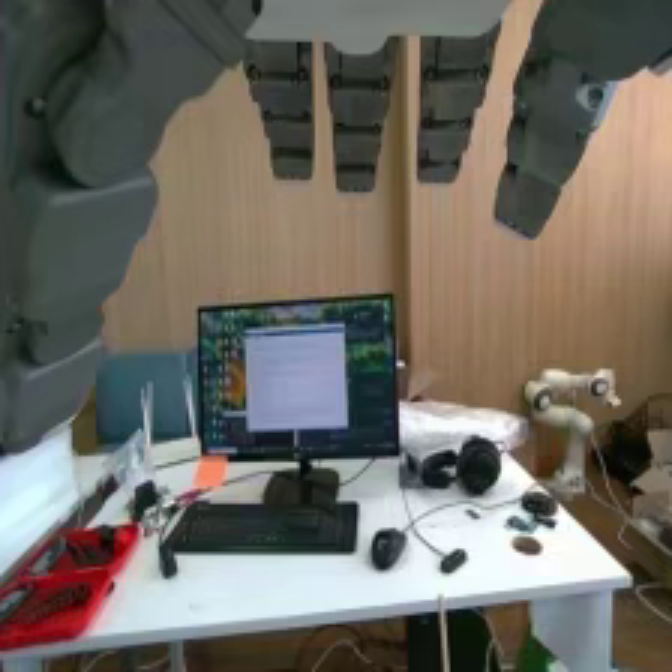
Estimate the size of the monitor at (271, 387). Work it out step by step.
Physical size ≈ 53.9 cm
Edges: (198, 390), (393, 383)
Size in the image = √((393 - 198)² + (390 - 383)²) = 195 px
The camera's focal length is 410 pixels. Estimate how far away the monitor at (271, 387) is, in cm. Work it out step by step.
Depth = focal length × physical size / size in the image = 410 × 53.9 / 195 = 113.3 cm
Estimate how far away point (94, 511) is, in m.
1.175
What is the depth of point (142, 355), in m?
2.593
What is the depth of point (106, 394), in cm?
257.7
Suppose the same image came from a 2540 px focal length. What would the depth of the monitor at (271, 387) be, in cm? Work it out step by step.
Depth = focal length × physical size / size in the image = 2540 × 53.9 / 195 = 702.1 cm
